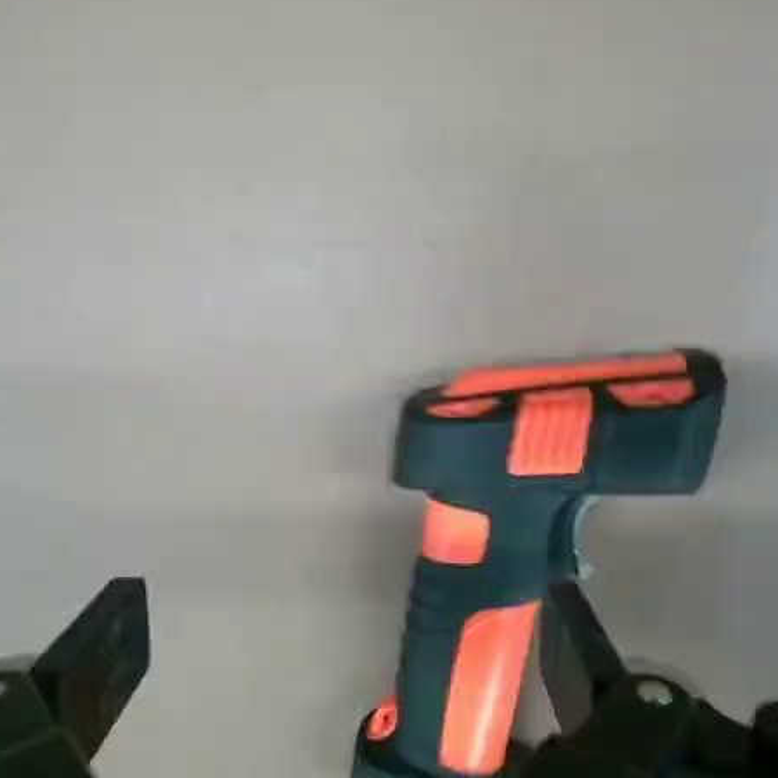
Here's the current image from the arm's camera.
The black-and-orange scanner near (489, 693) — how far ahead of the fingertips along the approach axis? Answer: 69 millimeters
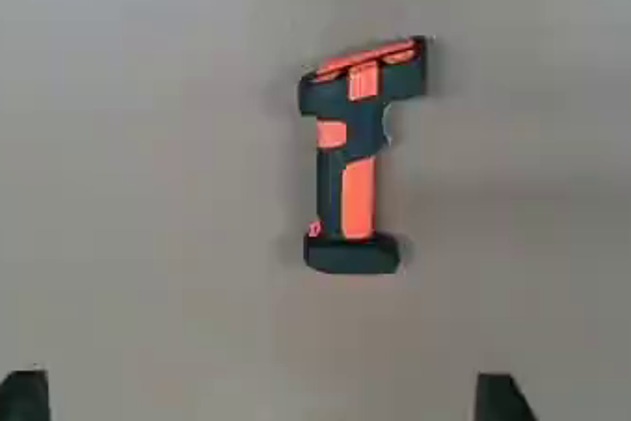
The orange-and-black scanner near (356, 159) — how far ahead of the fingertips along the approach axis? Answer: 415 millimeters
